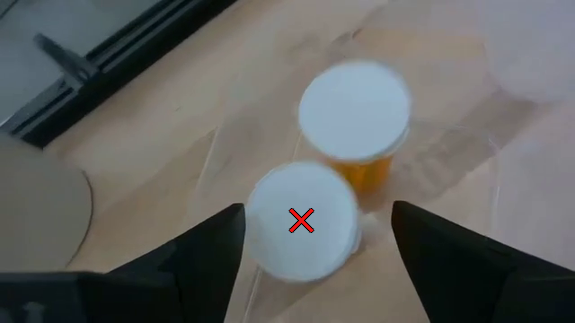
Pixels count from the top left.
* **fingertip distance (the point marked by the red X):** 0.3 inches
